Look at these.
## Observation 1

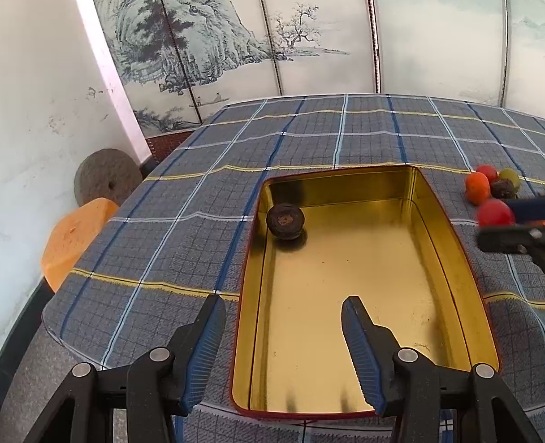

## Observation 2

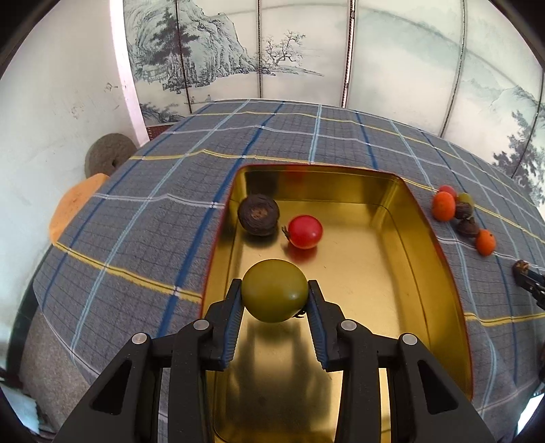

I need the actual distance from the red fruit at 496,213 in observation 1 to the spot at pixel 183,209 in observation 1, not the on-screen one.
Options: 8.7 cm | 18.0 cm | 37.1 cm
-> 37.1 cm
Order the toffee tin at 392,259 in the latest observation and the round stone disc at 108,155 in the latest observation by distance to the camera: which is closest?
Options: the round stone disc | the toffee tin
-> the toffee tin
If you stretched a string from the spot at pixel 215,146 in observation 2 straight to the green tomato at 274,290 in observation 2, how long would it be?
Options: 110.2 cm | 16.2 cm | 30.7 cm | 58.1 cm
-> 30.7 cm
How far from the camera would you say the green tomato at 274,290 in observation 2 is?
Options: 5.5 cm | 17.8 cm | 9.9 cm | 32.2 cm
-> 9.9 cm
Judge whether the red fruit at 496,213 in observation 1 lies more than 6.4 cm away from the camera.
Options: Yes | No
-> Yes
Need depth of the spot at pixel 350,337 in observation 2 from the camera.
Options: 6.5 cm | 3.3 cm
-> 6.5 cm
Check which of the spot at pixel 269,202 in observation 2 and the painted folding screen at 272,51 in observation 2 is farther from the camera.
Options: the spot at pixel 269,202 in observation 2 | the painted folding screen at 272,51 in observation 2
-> the painted folding screen at 272,51 in observation 2
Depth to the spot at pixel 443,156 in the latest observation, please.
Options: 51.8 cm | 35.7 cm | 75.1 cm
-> 35.7 cm
